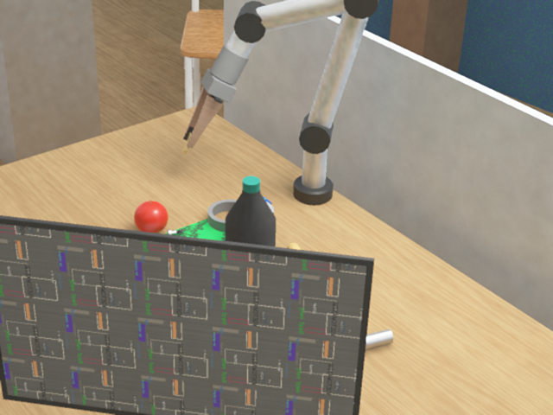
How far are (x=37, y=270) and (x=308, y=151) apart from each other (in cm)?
90.0

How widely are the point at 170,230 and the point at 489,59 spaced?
8.927 feet

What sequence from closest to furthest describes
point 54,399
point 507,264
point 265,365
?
point 265,365 < point 54,399 < point 507,264

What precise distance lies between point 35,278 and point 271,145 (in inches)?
49.57

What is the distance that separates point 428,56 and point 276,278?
3255mm

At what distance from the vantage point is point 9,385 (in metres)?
1.466

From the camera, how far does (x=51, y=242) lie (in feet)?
4.305

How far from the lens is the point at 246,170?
2.312 metres

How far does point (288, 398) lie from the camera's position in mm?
1391

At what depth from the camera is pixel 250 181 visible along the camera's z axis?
1658 mm

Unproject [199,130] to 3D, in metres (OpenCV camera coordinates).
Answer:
(-0.169, -0.169, 2.163)

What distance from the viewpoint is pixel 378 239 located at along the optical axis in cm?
208.5

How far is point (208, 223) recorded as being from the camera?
6.923ft

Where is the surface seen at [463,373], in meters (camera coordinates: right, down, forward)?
(0.328, 0.290, 1.736)

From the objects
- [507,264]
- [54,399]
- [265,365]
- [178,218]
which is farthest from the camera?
[178,218]

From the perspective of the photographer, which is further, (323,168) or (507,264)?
(323,168)

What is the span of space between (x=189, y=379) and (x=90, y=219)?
798 millimetres

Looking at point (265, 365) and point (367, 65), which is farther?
point (367, 65)

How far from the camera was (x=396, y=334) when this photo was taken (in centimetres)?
182.1

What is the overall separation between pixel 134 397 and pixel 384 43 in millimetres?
998

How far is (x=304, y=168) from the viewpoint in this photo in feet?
7.125

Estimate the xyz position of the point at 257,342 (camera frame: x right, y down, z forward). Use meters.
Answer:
(-0.026, 0.184, 1.347)
